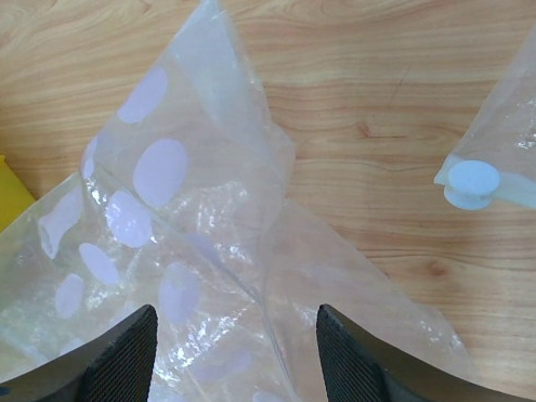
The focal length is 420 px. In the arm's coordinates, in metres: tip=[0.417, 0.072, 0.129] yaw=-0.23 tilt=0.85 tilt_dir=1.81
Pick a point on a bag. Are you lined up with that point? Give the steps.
Bag: at (522, 154)
Where the gripper would land if lowered straight down: (322, 272)
Error right in the image ≈ 0.087 m
Error up in the image ≈ 0.055 m
Image right, in the arm's axes = (cos(yaw), sin(yaw)) = (cos(-0.23), sin(-0.23)) = (0.974, -0.228)
Image up, in the arm's axes = (-sin(yaw), cos(yaw)) = (0.228, 0.974)
Move = error right × image right + error up × image up = 0.087 × (0.974, -0.228) + 0.055 × (0.228, 0.974) = (0.097, 0.034) m
New position = tip + move = (0.417, 0.072) + (0.097, 0.034) = (0.514, 0.106) m
Length of the move = √(0.097² + 0.034²) = 0.103 m
Lined up (within 0.02 m)? 0.103 ≥ 0.02, so no
